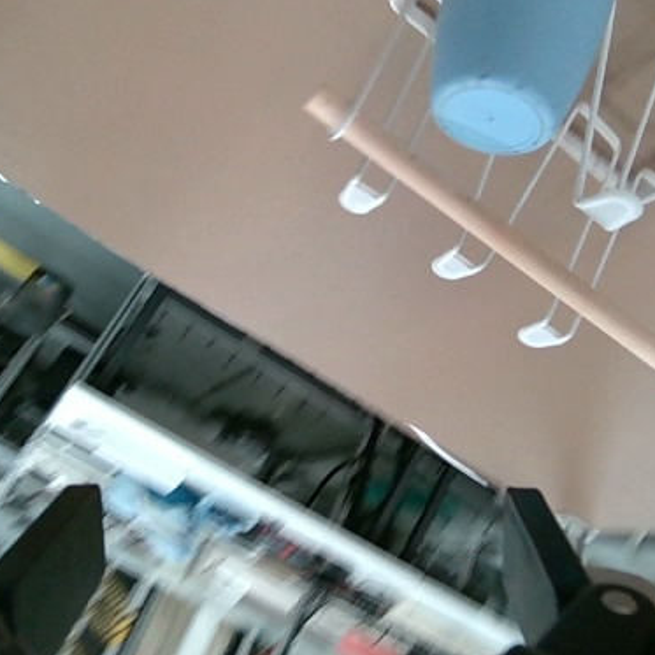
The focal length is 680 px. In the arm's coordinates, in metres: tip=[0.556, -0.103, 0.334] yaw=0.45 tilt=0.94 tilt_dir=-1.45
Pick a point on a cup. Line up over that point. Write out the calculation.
Cup: at (525, 9)
Spot straight below the gripper: (501, 77)
Offset right in the image ≈ 0.000 m
Offset up in the image ≈ 0.011 m
Image right, in the arm's axes = (cos(yaw), sin(yaw)) = (cos(0.45), sin(0.45)) = (0.900, 0.435)
Image up, in the arm's axes = (-sin(yaw), cos(yaw)) = (-0.435, 0.900)
Move = offset right * image right + offset up * image up = 0.000 * (0.900, 0.435) + 0.011 * (-0.435, 0.900) = (-0.005, 0.010) m
Goal = tip + move = (0.556, -0.103) + (-0.005, 0.010) = (0.551, -0.093) m
Length of the move = sqrt((-0.005)^2 + 0.010^2) = 0.011 m
Lined up already (within 0.02 m)? 0.011 < 0.02, so yes
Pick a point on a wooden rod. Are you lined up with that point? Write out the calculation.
Wooden rod: at (550, 276)
Spot straight below the gripper: (501, 77)
Offset right in the image ≈ 0.043 m
Offset up in the image ≈ -0.099 m
Image right, in the arm's axes = (cos(yaw), sin(yaw)) = (cos(0.45), sin(0.45)) = (0.900, 0.435)
Image up, in the arm's axes = (-sin(yaw), cos(yaw)) = (-0.435, 0.900)
Move = offset right * image right + offset up * image up = 0.043 * (0.900, 0.435) + (-0.099) * (-0.435, 0.900) = (0.082, -0.070) m
Goal = tip + move = (0.556, -0.103) + (0.082, -0.070) = (0.638, -0.173) m
Length of the move = sqrt(0.082^2 + (-0.070)^2) = 0.108 m
Lined up (within 0.02 m)? 0.108 >= 0.02, so no
